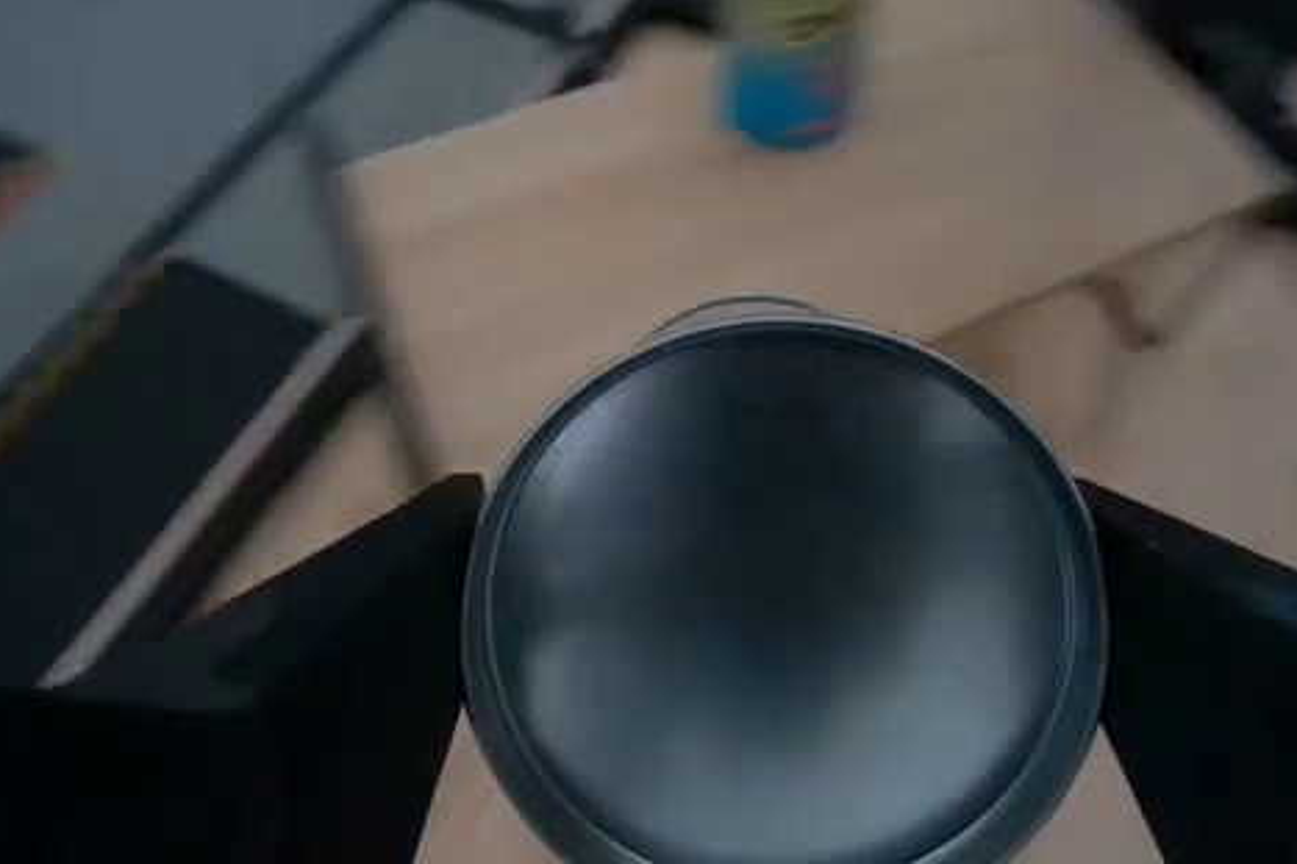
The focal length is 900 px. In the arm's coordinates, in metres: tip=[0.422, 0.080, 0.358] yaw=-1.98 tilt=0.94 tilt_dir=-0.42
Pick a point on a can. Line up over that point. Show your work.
Can: at (779, 593)
Going straight down, the gripper lands at: (786, 530)
Offset right in the picture ≈ -0.002 m
Offset up in the picture ≈ -0.012 m
Picture right, in the arm's axes = (cos(yaw), sin(yaw)) = (cos(-1.98), sin(-1.98)) = (-0.398, -0.917)
Picture up, in the arm's axes = (-sin(yaw), cos(yaw)) = (0.917, -0.398)
Move = offset right × picture right + offset up × picture up = -0.002 × (-0.398, -0.917) + (-0.012) × (0.917, -0.398) = (-0.010, 0.007) m
New position = tip + move = (0.422, 0.080) + (-0.010, 0.007) = (0.412, 0.087) m
Distance to move = √((-0.010)² + 0.007²) = 0.012 m
Lined up before moving (within 0.02 m)? 0.012 < 0.02, so yes
